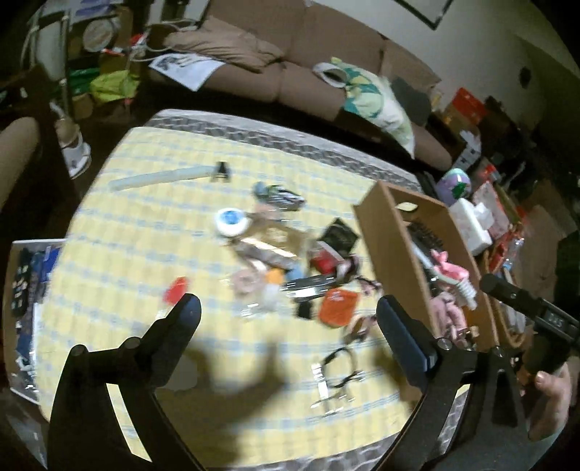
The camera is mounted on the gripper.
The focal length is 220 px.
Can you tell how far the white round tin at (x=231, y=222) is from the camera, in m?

roughly 0.291 metres

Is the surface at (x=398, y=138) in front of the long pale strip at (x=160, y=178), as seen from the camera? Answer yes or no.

no

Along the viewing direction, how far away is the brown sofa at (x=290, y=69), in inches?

roughly 36.9 inches

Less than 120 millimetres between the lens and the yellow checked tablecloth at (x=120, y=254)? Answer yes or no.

no

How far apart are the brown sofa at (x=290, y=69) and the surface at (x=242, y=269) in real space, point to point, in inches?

roughly 44.5 inches

